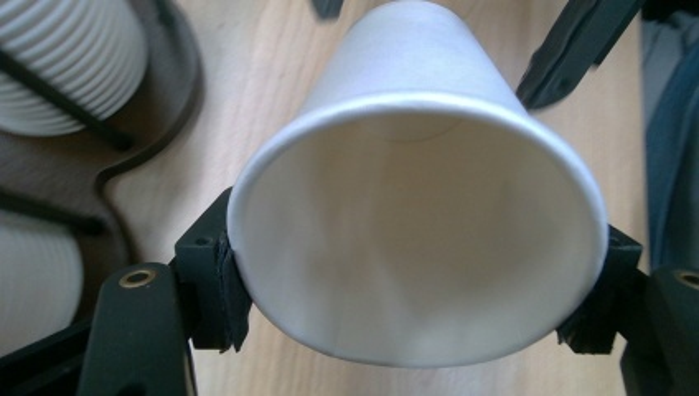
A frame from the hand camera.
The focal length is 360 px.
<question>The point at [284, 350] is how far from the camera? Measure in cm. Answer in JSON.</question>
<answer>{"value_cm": 16.0}</answer>
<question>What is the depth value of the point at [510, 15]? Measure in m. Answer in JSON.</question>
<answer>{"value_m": 0.220}</answer>
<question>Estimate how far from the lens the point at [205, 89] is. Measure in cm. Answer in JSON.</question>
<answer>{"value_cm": 17.8}</answer>
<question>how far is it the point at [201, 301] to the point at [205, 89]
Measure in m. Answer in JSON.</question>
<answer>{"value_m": 0.141}</answer>
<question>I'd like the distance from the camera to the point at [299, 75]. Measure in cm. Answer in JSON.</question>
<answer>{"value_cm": 18.8}</answer>
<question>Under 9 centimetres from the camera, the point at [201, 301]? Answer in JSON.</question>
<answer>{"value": true}</answer>
